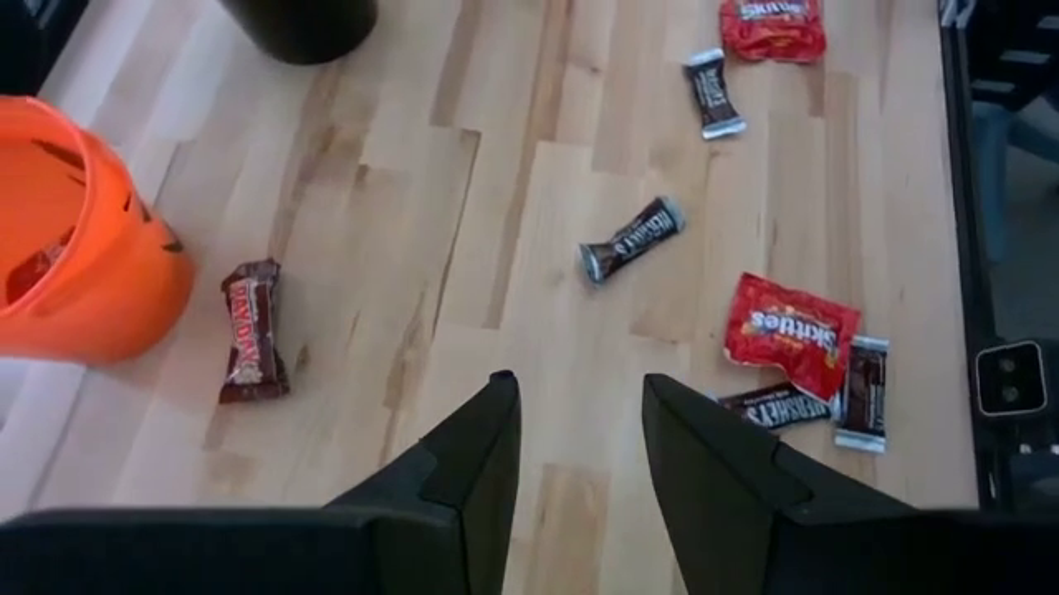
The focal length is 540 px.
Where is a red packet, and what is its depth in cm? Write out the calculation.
Position in the image: (791, 329)
Edges: (730, 318), (847, 358)
Size in pixels = sqrt((847 - 730)^2 + (358 - 318)^2) = 124 px
Real size ≈ 8.0 cm
Depth = focal length * real size / size in pixels = 540 * 8.0 / 124 = 34.8 cm
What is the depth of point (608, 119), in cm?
42.2
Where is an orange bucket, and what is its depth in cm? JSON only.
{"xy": [96, 271], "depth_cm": 27.6}
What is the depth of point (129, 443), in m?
0.343
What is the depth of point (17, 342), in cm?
27.4
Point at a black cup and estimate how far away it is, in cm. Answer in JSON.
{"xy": [306, 32], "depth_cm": 40.3}
